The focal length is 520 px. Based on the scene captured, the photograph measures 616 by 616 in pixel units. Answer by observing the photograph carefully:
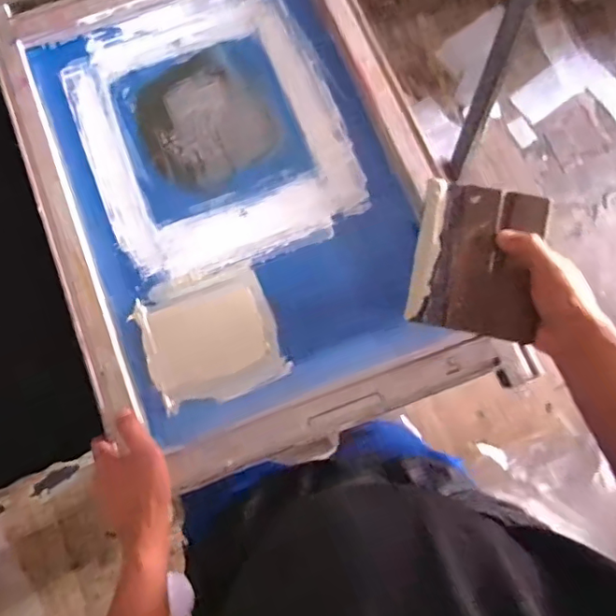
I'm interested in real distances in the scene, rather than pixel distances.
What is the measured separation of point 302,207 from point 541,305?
0.27 metres

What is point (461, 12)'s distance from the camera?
1631 millimetres

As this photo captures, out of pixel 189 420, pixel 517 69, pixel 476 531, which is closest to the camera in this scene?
pixel 476 531

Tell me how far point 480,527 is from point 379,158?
42.7 cm

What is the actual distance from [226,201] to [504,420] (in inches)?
45.23

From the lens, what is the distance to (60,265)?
57.8 centimetres

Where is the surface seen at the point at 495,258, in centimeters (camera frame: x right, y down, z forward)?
(17.8, -5.6, 56.4)

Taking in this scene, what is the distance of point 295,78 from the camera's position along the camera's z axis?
66.4cm

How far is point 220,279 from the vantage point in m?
0.64

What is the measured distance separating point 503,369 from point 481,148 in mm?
1175

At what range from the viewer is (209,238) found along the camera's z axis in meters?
0.64

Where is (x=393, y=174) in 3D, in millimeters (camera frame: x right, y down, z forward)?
(104, -175, 679)

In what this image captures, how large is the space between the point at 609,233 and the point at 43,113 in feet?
5.55

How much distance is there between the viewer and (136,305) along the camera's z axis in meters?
0.62

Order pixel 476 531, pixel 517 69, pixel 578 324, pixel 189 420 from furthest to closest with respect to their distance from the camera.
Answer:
1. pixel 517 69
2. pixel 189 420
3. pixel 578 324
4. pixel 476 531

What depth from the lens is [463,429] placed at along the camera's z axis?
1579mm

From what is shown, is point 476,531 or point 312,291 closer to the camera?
point 476,531

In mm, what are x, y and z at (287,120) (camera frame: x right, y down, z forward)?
(-28, -249, 662)

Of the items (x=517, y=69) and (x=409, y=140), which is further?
(x=517, y=69)

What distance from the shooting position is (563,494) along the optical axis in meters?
1.11

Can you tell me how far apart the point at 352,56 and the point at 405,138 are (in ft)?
0.42

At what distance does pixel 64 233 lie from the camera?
584mm
